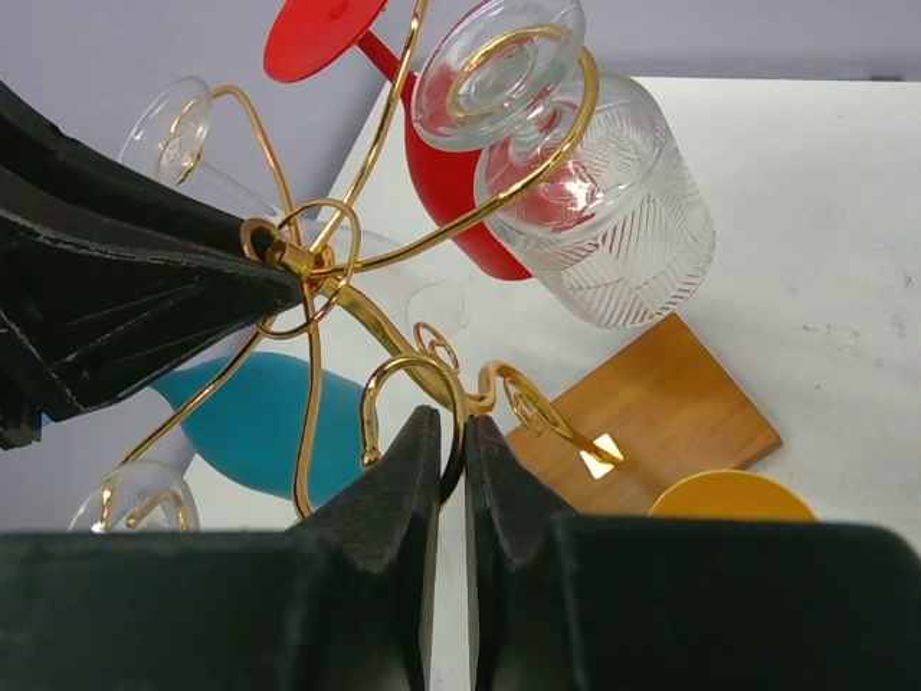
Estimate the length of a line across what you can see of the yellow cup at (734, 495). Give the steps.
True span ~ 5.5 cm
Opposite edges: (663, 494), (798, 497)
Span in pixels = sqrt((798 - 663)**2 + (497 - 494)**2) = 135 px
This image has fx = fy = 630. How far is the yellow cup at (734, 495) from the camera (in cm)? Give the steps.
Distance = focal length * true span / span in pixels = 630 * 5.5 / 135 = 25.7 cm
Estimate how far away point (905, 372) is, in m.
0.395
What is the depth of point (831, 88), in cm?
48.9
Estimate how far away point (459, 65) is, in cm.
18.5
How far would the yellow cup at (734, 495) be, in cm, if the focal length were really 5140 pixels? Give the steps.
Distance = focal length * true span / span in pixels = 5140 * 5.5 / 135 = 209.4 cm
